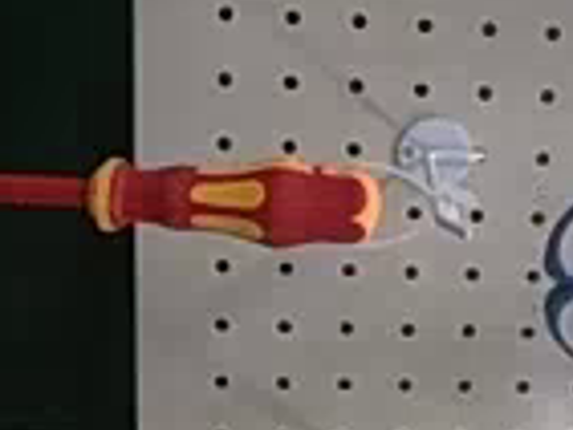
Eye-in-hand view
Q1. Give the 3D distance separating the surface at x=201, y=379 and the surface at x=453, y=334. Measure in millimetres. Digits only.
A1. 121

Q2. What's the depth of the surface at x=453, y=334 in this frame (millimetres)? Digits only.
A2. 425

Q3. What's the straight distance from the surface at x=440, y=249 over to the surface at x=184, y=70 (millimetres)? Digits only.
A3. 141

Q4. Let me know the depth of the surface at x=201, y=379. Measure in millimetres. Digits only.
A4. 446

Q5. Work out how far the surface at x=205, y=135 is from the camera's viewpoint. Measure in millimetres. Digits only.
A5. 411

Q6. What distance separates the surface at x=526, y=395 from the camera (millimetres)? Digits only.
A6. 431

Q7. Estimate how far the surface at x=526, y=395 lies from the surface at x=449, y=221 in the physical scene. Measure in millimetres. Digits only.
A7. 141

